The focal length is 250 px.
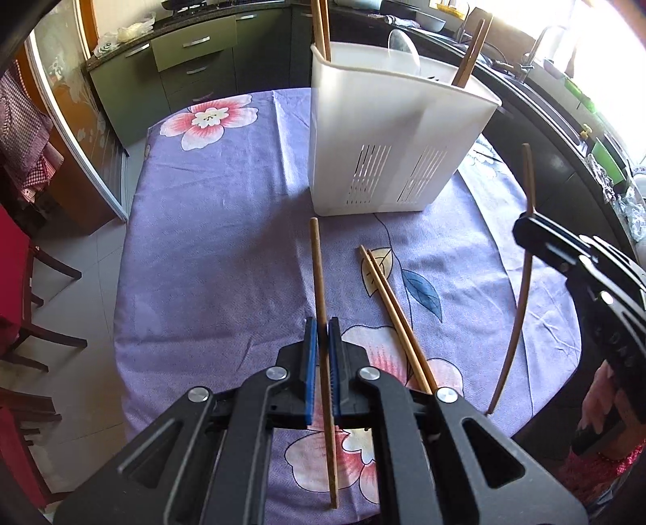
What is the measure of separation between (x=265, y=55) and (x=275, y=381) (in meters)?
1.819

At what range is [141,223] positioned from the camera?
230mm

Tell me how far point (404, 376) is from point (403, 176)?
0.175m

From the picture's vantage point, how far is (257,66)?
1221mm

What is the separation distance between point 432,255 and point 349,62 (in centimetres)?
20.1

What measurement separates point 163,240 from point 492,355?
36.7cm

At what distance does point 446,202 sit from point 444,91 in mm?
182

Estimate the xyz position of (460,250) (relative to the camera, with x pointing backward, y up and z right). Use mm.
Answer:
(-250, 16, 158)

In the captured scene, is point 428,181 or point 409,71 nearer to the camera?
point 409,71

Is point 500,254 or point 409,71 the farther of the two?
point 500,254

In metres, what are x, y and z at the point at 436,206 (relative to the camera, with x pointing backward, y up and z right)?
(-0.273, 0.070, 0.140)

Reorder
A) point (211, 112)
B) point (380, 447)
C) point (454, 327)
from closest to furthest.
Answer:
point (380, 447) → point (454, 327) → point (211, 112)

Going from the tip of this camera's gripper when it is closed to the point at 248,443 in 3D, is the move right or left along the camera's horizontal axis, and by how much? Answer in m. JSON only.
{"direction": "left", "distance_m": 0.018}

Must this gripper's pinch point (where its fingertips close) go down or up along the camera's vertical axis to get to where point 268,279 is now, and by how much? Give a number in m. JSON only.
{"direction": "up", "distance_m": 0.021}

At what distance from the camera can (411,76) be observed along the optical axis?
0.109 metres

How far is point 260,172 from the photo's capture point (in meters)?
0.270

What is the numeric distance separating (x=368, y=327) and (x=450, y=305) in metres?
0.091

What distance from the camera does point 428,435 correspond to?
0.062 m

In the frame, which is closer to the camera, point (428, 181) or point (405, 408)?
point (405, 408)

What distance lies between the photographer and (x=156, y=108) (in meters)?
1.082

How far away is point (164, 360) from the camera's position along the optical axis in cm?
17.6

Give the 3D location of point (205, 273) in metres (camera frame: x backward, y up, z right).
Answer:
(-0.214, -0.008, -0.107)

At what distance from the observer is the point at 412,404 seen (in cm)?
6.9

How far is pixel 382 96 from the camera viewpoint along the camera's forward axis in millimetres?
125

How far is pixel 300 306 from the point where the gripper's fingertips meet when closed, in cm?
8.0

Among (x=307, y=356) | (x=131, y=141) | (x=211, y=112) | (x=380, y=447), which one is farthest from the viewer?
(x=131, y=141)

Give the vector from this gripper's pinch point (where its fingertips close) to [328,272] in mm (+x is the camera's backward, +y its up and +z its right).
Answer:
(-95, 28, 7)
